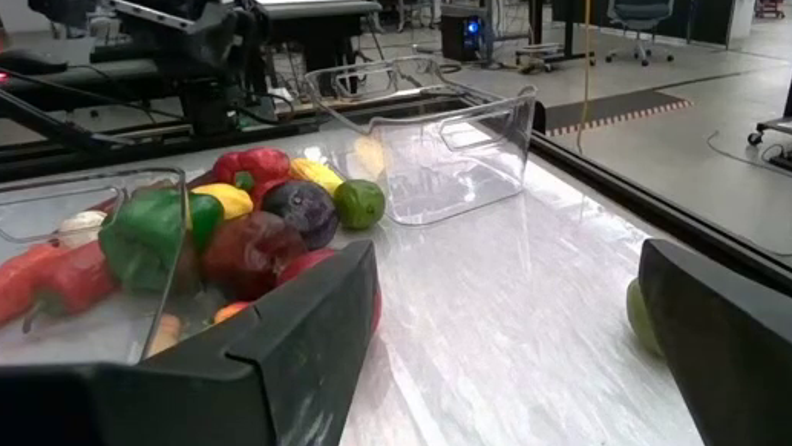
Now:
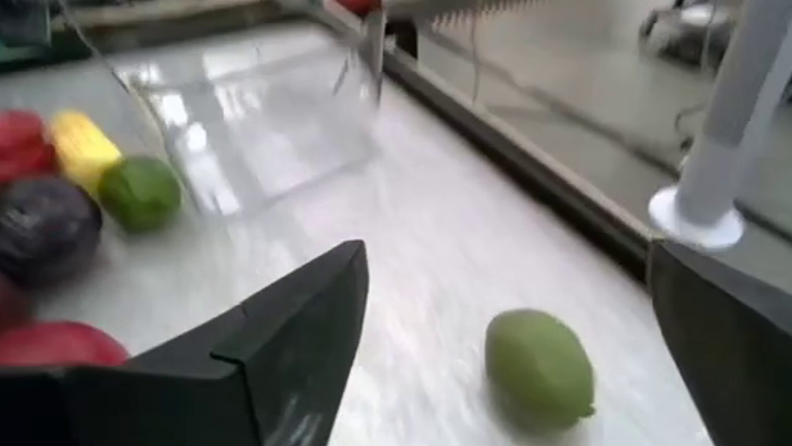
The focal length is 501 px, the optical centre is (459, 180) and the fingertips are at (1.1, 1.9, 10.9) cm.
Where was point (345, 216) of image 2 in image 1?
[501, 230]
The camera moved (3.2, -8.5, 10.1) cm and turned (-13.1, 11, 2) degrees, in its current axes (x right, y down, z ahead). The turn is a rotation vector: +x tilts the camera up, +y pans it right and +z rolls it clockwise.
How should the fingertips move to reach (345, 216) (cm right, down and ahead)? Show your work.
Match in image 1: (501, 230)
Lens distortion: small
With the camera's turn undone = (501, 230) rotated by (13.1, -11, -2) degrees = (404, 115)
Shift in y = 115 − 216 = -101 px
Pixels from centre = 115 − 180 = -65 px
Depth = (focal length × move down − pixels from centre × move ahead) ÷ shift = (501 × (-8.5) − (-65) × 10.1) ÷ (-101) = (-4258.5 − (-656.5)) ÷ (-101) = -3602 ÷ (-101) = 35.7 cm
Right of the camera = (x − centre x) × depth ÷ focal length = (345 − 459) × 35.7 ÷ 501 = -8.1 cm
Down from the camera = (y − centre y) × depth ÷ focal length = (216 − 180) × 35.7 ÷ 501 = 2.6 cm
From the fingertips = (right, down, depth) − fingertips = (-8.1, 2.6, 35.7) − (1.1, 1.9, 10.9) = (-9.2, 0.7, 24.8) cm
Would closing now pinch that exact spot? no
